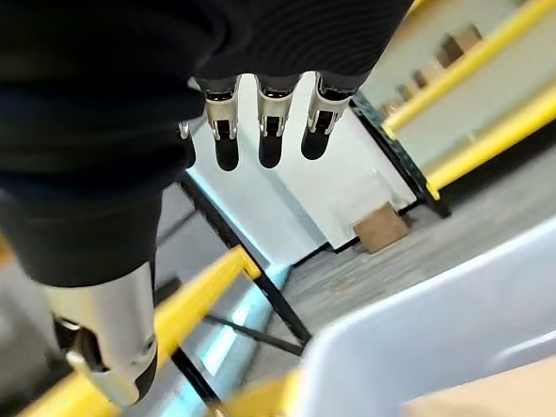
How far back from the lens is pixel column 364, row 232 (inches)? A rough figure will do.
Looks like 55 in.
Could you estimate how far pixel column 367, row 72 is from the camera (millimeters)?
95 mm from the camera.
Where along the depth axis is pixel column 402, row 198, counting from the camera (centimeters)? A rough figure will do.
Maybe 159 cm.
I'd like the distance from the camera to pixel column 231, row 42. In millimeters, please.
Estimated at 62 mm.
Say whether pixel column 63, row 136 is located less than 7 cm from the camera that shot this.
Yes.
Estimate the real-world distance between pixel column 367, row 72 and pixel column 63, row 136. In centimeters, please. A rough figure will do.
Around 8 cm.
